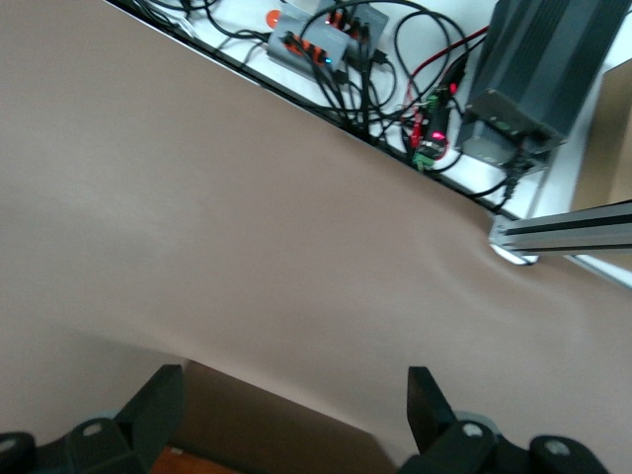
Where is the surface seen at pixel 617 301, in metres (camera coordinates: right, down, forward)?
(0.462, 0.093, 0.587)

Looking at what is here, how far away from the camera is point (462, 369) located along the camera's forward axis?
0.533m

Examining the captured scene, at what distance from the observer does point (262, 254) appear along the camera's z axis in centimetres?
49.3

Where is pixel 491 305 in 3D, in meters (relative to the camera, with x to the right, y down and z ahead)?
(0.247, 0.092, 0.547)

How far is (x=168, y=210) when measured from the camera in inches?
18.72

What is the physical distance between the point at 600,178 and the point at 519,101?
0.657 feet

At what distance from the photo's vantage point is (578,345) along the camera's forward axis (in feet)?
1.868

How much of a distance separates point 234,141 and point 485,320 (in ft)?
1.397

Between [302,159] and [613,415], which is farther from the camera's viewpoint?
[613,415]

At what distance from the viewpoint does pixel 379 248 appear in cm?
52.2

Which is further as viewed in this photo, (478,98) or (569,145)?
(569,145)

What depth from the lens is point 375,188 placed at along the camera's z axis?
0.526 m

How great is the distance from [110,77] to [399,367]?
0.529 metres

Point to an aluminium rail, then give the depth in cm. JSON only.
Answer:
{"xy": [573, 232], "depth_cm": 40.0}

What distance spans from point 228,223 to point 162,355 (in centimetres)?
18.0

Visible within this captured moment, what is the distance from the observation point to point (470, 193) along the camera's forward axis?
561 millimetres

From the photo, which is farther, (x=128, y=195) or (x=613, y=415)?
(x=613, y=415)

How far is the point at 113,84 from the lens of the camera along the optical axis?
0.473 meters
